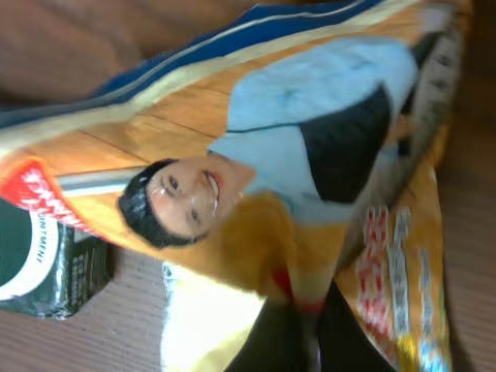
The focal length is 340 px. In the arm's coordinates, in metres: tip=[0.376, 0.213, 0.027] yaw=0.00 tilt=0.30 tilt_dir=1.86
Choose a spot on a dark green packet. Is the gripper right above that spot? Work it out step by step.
Dark green packet: pixel (39, 261)
Where the gripper would land: (306, 262)
Gap right in the image ≈ -0.090 m
Gap up in the image ≈ 0.005 m
Image right, in the arm's axes = (cos(yaw), sin(yaw)) = (cos(0.00), sin(0.00)) = (1.000, 0.000)
Image up, in the arm's axes = (-sin(yaw), cos(yaw)) = (0.000, 1.000)
Move = gap right × image right + gap up × image up = -0.090 × (1.000, 0.000) + 0.005 × (0.000, 1.000) = (-0.090, 0.005) m
Target = tip + move = (0.376, 0.213) + (-0.090, 0.005) = (0.286, 0.218) m
Distance to move = √((-0.090)² + 0.005²) = 0.090 m
Lined up (within 0.02 m)? 0.090 ≥ 0.02, so no
